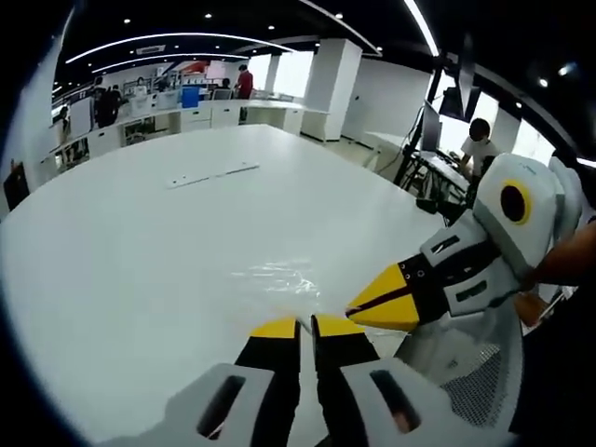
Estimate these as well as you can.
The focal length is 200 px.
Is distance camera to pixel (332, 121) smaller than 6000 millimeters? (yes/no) Yes.
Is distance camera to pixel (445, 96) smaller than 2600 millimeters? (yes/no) Yes.
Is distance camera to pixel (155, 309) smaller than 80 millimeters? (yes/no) No.
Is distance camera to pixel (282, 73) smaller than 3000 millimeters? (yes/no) No.
